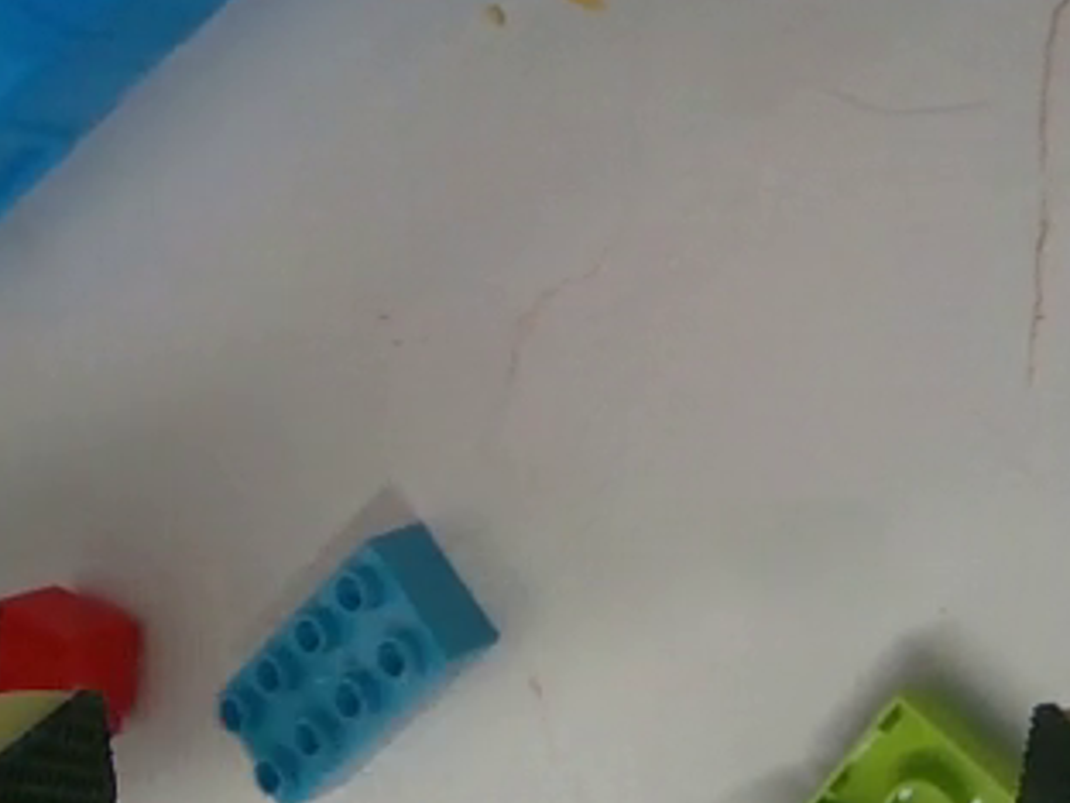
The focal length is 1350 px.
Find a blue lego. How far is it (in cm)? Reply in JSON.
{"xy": [392, 629], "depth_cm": 28.0}
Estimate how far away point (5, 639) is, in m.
0.336
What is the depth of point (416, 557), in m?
0.288
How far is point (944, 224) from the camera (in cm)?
23.4
